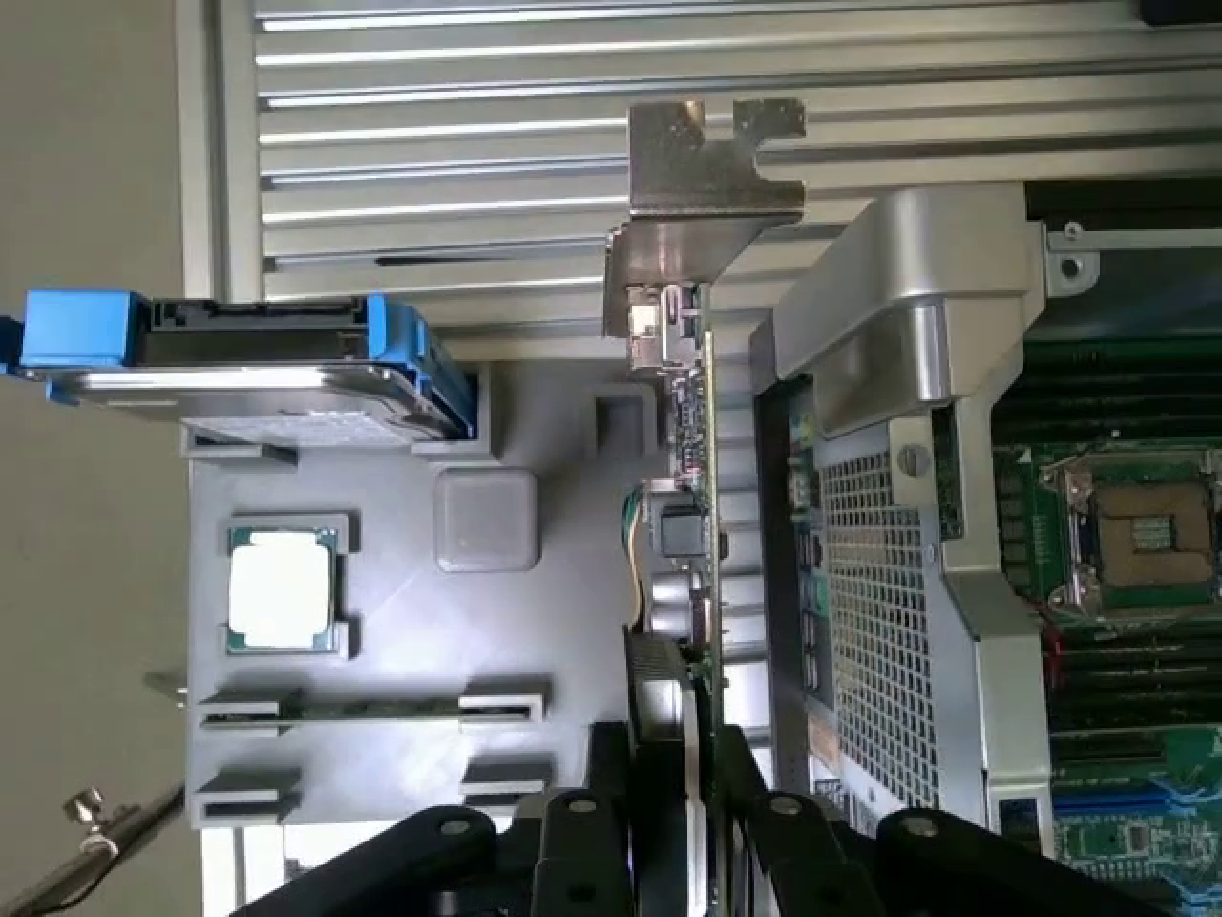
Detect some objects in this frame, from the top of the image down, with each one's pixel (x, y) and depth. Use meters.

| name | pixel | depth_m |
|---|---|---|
| hard drive | [363, 371] | 0.203 |
| cpu processor | [283, 577] | 0.324 |

